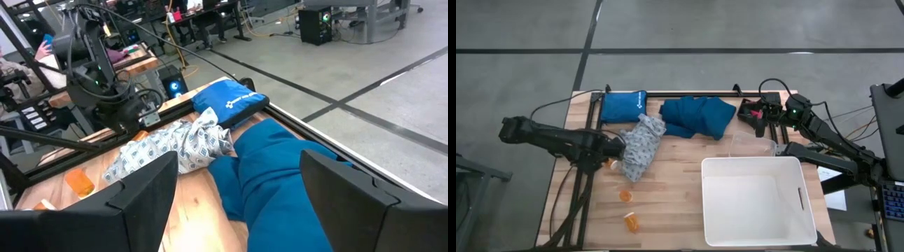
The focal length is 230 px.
The teal garment at x=280, y=175 - right of the hand or not? Yes or no?
yes
Using the camera on my hand, how far up or down is the teal garment at x=280, y=175 from where I point (cm)? Use a full sentence.
The gripper-frame vertical offset from the gripper line to the teal garment at x=280, y=175 comes out to 13.8 cm down.
What's the remaining forward stroke to the teal garment at x=280, y=175 (cm)? Use a full sentence.
Counting only the direction the gripper points, the teal garment at x=280, y=175 is ahead of the jaw tips by 20.1 cm.
